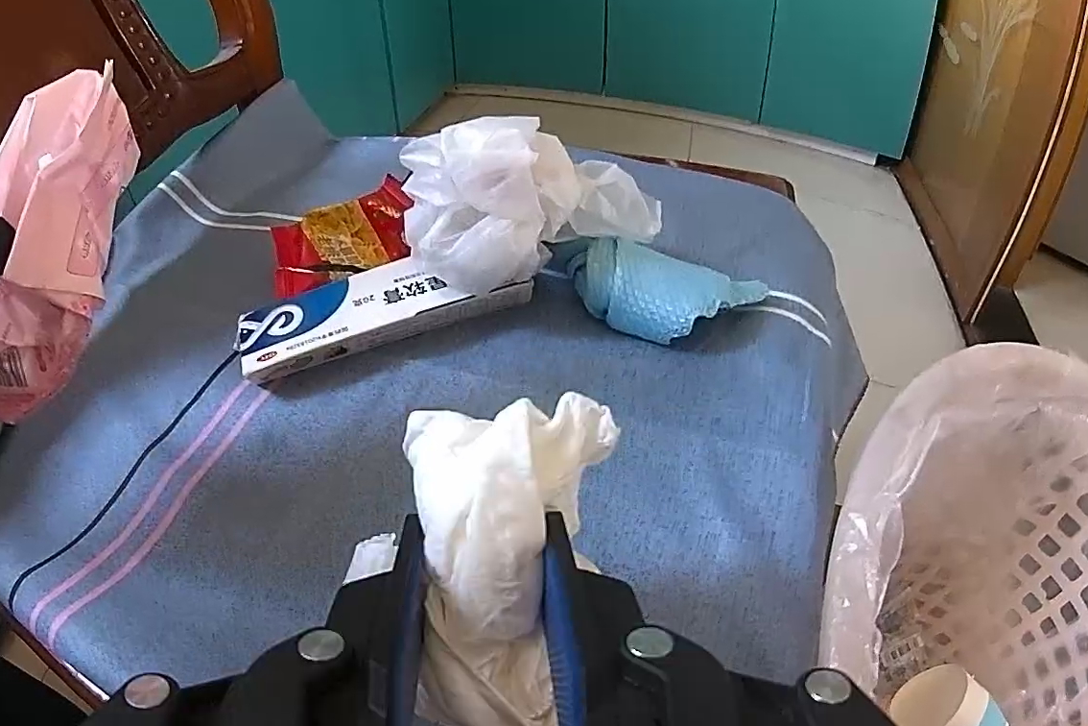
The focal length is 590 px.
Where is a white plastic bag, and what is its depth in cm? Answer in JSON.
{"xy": [498, 186], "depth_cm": 21.2}
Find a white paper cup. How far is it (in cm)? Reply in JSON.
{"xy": [940, 707], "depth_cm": 19.6}
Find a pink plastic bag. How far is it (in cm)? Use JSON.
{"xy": [3, 343], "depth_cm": 13.9}
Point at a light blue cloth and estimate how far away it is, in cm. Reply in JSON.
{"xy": [648, 295], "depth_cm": 23.6}
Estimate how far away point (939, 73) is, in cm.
97.9
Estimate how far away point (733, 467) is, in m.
0.202
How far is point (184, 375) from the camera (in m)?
0.265
